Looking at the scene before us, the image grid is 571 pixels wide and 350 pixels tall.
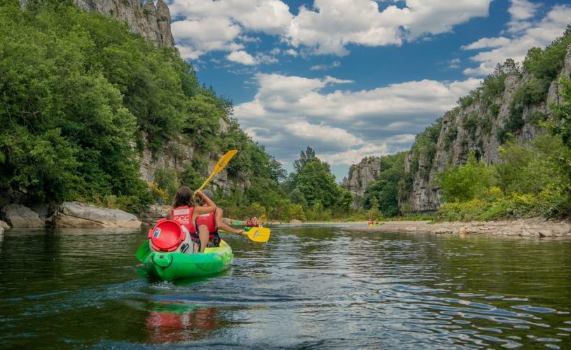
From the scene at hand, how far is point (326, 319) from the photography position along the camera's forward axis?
481cm

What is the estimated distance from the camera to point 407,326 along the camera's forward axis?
446 centimetres

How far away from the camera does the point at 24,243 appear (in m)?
14.0

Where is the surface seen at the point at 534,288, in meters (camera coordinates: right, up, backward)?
(3.56, -1.62, -6.45)

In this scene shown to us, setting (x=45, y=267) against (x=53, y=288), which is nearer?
(x=53, y=288)

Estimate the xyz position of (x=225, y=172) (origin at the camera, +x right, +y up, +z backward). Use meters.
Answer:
(-8.49, 0.35, -63.75)

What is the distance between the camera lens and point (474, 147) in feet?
244

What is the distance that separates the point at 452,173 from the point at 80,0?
48008 mm

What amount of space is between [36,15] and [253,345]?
46463 mm

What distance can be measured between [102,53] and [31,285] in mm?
37465

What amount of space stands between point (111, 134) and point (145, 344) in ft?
98.1

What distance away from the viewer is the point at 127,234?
20.6 meters

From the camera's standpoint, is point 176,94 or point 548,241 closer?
point 548,241

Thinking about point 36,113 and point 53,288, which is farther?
point 36,113

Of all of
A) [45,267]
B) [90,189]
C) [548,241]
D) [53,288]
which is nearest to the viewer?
[53,288]

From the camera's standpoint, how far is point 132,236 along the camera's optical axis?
19.1 m

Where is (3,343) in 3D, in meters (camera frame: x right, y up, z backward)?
(-2.36, -1.41, -3.79)

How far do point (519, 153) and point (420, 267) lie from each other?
33293mm

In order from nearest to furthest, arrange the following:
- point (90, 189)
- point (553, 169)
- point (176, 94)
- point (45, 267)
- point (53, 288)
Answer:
point (53, 288)
point (45, 267)
point (553, 169)
point (90, 189)
point (176, 94)

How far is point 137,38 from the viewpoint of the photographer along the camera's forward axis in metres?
56.9

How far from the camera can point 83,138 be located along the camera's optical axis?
3042 centimetres

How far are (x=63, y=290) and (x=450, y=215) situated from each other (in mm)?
32204

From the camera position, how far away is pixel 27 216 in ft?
81.8
